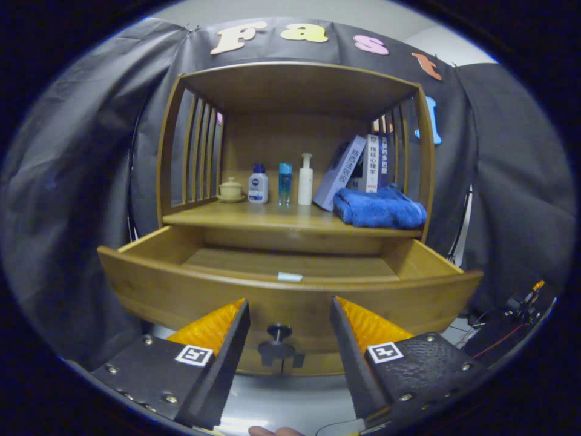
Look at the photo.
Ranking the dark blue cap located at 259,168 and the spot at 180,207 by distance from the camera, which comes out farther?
the dark blue cap located at 259,168
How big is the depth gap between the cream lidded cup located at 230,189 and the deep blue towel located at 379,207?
approximately 0.242 m
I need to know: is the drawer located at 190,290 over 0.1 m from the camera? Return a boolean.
true
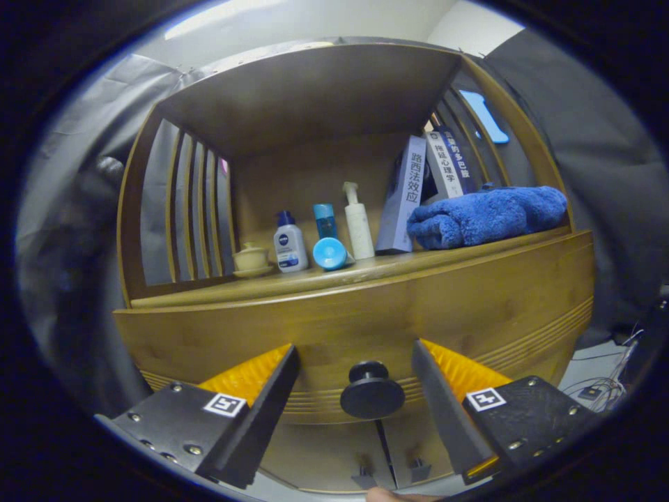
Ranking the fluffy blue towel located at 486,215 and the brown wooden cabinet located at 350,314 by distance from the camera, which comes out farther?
the fluffy blue towel
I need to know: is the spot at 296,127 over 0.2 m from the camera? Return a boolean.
true
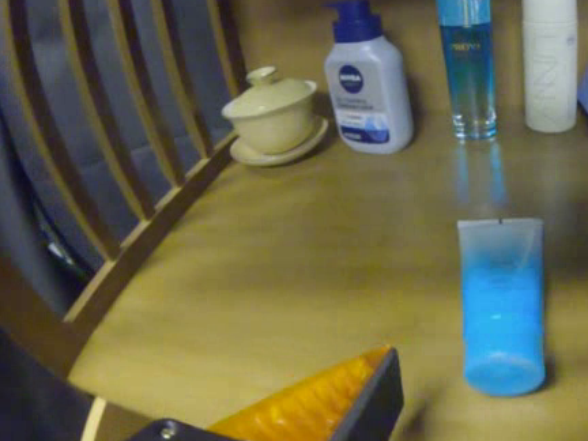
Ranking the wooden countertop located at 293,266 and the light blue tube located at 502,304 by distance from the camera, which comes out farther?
the wooden countertop
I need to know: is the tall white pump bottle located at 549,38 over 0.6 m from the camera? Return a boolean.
false
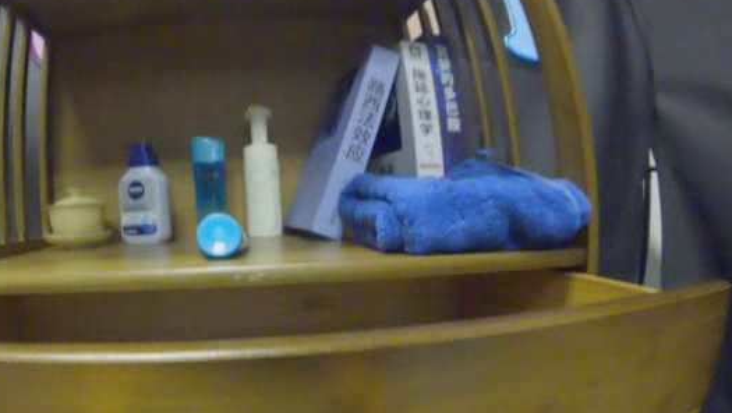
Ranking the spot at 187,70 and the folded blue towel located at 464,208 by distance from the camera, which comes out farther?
the spot at 187,70
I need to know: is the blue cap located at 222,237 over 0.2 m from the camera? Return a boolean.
true
